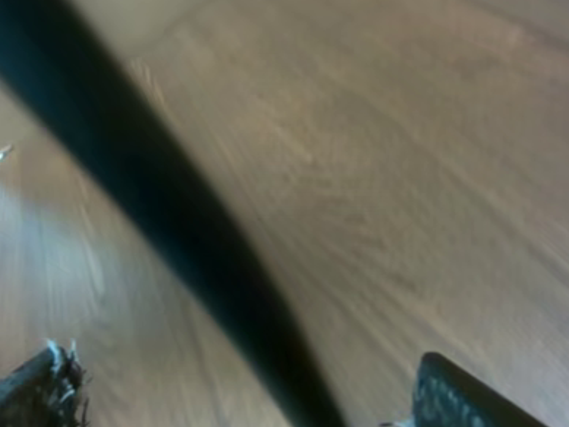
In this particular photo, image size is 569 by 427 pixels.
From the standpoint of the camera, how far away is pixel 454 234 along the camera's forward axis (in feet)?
1.333

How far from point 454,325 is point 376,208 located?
0.424 ft

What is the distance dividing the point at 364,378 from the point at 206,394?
0.464 feet

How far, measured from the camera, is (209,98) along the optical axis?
663 millimetres

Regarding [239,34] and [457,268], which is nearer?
[457,268]

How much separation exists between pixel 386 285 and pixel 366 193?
0.328 ft

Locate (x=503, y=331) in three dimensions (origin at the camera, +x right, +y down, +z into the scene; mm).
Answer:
(156, 84, 352)

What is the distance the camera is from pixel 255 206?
515 millimetres

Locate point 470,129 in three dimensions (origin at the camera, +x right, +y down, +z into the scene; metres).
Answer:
(0.175, -0.080, 0.457)

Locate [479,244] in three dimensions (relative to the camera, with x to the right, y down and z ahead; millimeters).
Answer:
(156, 25, 393)

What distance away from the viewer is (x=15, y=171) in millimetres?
792

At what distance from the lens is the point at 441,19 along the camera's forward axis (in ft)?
1.825

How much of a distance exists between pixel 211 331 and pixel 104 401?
129 mm

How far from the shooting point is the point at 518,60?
0.479 meters

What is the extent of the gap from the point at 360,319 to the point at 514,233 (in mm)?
139

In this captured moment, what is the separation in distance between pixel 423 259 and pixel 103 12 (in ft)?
2.228

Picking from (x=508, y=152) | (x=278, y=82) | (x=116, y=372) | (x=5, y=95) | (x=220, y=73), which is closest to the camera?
(x=508, y=152)

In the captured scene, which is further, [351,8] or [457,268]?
[351,8]

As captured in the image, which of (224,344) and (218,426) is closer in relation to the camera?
(218,426)

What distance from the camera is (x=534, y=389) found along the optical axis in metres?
0.325

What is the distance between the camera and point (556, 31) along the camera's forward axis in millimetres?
473

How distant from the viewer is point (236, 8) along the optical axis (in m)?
0.777

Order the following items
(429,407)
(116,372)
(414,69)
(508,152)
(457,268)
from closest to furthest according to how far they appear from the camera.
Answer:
(429,407) → (457,268) → (508,152) → (116,372) → (414,69)
